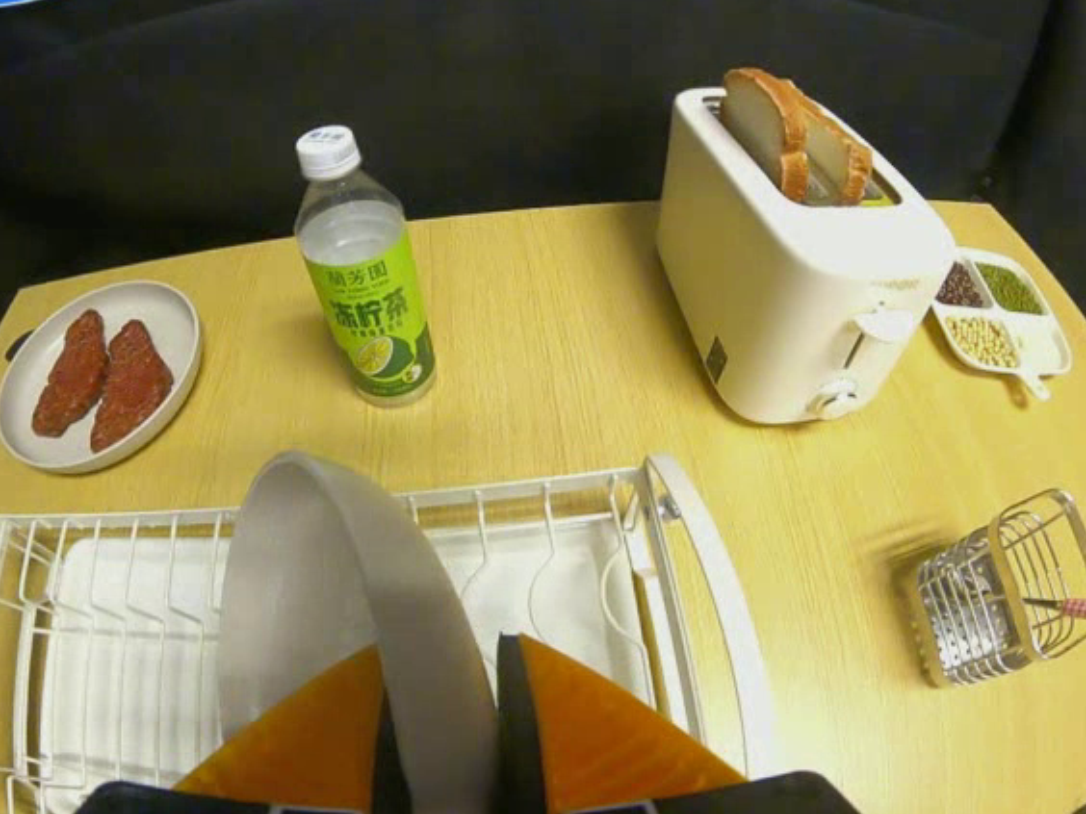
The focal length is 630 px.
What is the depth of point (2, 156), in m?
0.45
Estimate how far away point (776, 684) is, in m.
0.28
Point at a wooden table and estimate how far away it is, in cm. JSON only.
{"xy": [563, 349], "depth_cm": 45.7}
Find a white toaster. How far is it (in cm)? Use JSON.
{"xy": [794, 270], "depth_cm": 28.3}
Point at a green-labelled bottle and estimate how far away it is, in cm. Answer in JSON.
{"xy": [364, 270], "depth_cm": 32.4}
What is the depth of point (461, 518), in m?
0.36
